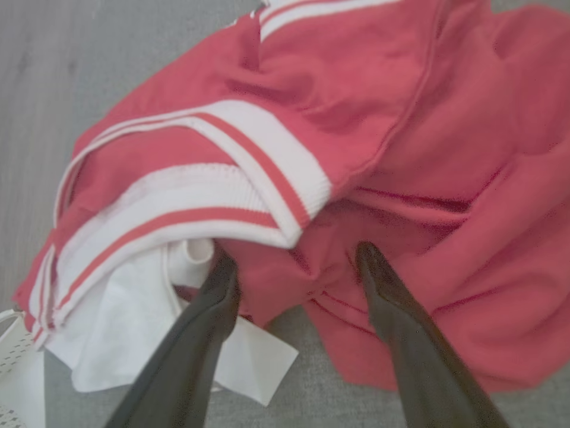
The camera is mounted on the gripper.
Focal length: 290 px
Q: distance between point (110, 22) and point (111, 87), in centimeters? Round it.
roughly 6 cm
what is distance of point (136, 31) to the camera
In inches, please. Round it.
roughly 9 in
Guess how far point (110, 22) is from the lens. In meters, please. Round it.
roughly 0.22 m
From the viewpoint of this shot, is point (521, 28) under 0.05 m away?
nope
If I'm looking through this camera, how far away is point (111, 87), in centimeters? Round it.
roughly 21 cm
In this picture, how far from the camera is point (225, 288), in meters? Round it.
roughly 0.08 m
